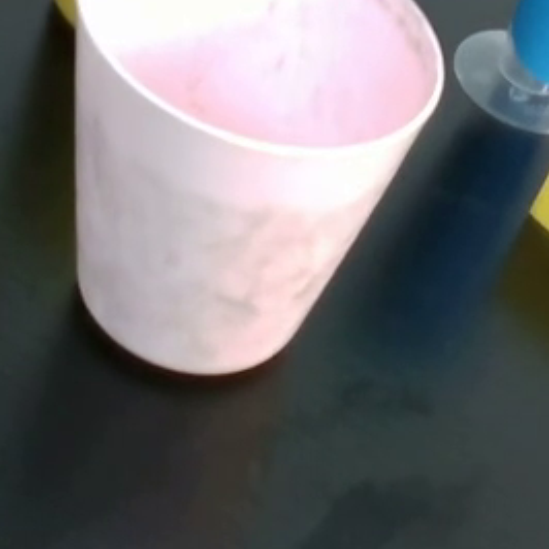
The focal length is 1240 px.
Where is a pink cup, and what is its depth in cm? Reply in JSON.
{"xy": [261, 71], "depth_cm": 31.0}
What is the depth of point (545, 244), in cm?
37.7
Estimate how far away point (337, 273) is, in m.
0.346
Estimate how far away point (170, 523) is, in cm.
28.1
